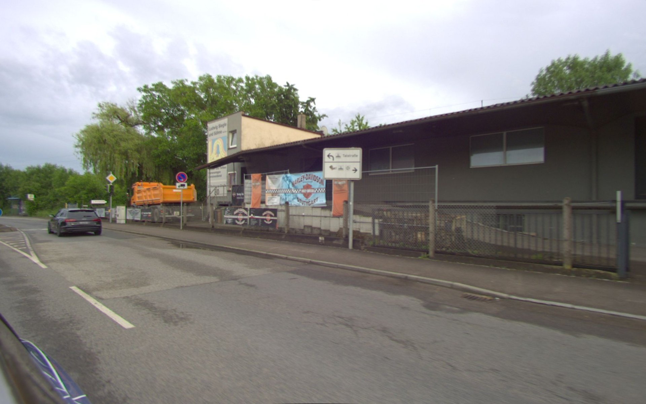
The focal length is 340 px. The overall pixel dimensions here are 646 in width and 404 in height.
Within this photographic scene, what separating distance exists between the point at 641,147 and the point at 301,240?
11.3 m

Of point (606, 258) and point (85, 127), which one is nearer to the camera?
point (606, 258)

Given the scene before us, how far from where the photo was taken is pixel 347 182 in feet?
41.2

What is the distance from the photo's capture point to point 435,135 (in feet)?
47.9

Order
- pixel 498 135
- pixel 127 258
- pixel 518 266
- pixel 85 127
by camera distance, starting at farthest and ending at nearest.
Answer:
pixel 85 127 → pixel 498 135 → pixel 127 258 → pixel 518 266

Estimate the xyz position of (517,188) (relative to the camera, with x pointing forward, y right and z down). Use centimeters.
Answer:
(1243, 738, -45)

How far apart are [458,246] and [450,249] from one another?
0.60 m

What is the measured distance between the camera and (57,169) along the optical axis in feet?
195

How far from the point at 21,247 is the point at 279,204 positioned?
33.6 feet

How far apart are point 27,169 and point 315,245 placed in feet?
238

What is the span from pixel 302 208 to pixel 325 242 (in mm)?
2792

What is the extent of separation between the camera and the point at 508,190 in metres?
12.6

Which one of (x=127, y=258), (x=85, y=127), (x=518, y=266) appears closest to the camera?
(x=518, y=266)

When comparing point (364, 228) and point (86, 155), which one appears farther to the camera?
point (86, 155)

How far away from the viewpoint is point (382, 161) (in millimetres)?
16554

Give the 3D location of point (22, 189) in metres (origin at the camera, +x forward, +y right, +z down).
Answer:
(53.39, -47.01, -1.73)

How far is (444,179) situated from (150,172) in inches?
1253

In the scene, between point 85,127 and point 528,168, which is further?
point 85,127

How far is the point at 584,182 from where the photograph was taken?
11086 millimetres

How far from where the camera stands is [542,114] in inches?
470

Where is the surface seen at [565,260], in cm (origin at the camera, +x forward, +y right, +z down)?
(771, 569, 133)

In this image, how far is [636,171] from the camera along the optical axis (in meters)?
10.2

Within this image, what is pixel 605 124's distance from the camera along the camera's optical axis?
10.7 m
